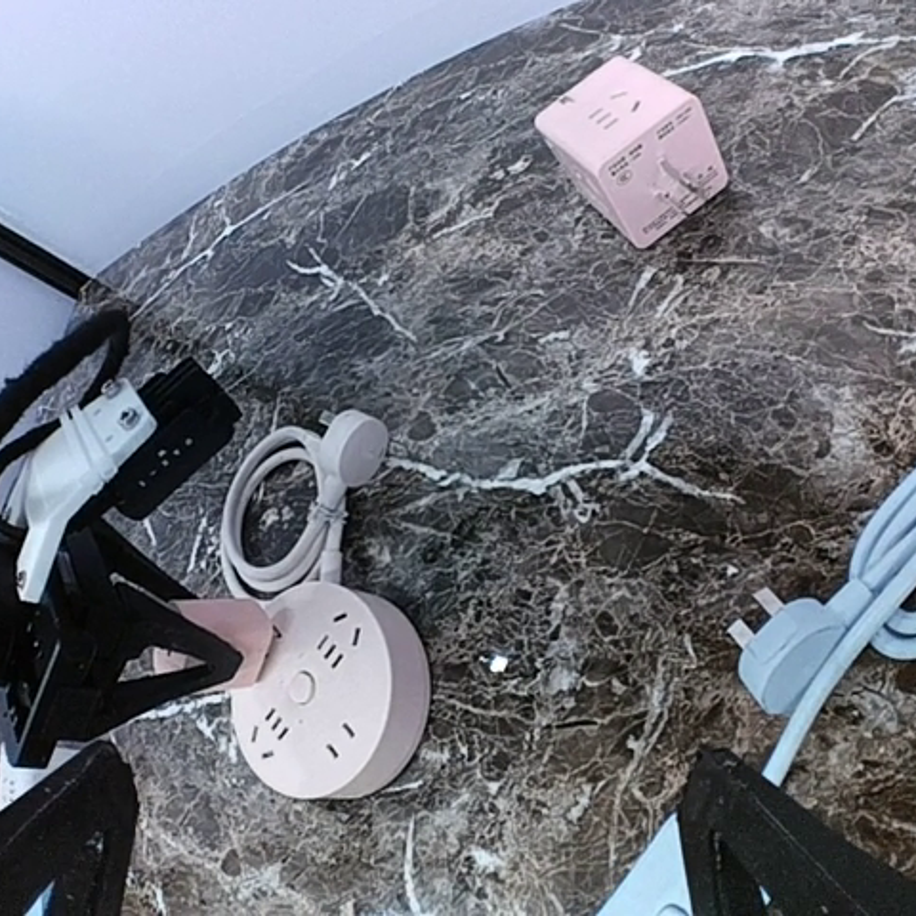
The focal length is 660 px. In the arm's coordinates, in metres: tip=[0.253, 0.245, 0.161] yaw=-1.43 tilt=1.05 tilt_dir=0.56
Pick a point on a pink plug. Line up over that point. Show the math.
Pink plug: at (630, 134)
Spot straight below the gripper: (659, 763)
Error right in the image ≈ 0.049 m (as if seen from straight overhead; perspective puts the point's pixel left of the landing spot)
Error up in the image ≈ 0.233 m
Image right, in the arm's axes = (cos(yaw), sin(yaw)) = (cos(-1.43), sin(-1.43)) = (0.140, -0.990)
Image up, in the arm's axes = (-sin(yaw), cos(yaw)) = (0.990, 0.140)
Move = error right · image right + error up · image up = 0.049 · (0.140, -0.990) + 0.233 · (0.990, 0.140) = (0.238, -0.016) m
New position = tip + move = (0.253, 0.245) + (0.238, -0.016) = (0.491, 0.229) m
Distance to move = √(0.238² + (-0.016)²) = 0.239 m
Already lined up (within 0.02 m)? 0.239 ≥ 0.02, so no
